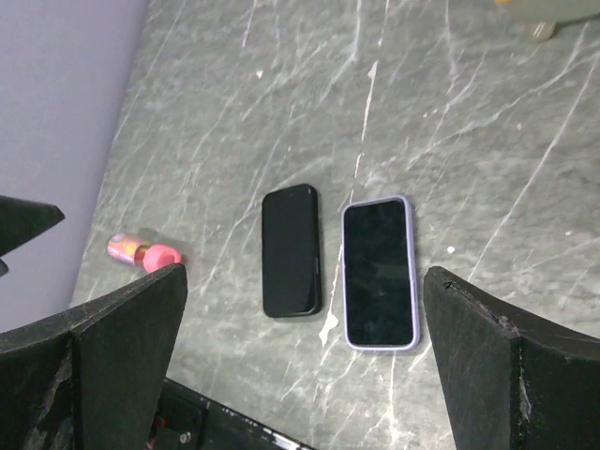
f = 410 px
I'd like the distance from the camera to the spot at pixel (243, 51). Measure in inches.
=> It's 23.7 inches away.
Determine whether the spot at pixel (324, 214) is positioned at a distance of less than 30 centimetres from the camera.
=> No
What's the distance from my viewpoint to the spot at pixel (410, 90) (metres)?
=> Depth: 0.437 metres.
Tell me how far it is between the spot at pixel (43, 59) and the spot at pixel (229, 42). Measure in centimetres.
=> Somewhere around 30.7 centimetres.
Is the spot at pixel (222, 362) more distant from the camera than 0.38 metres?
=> Yes
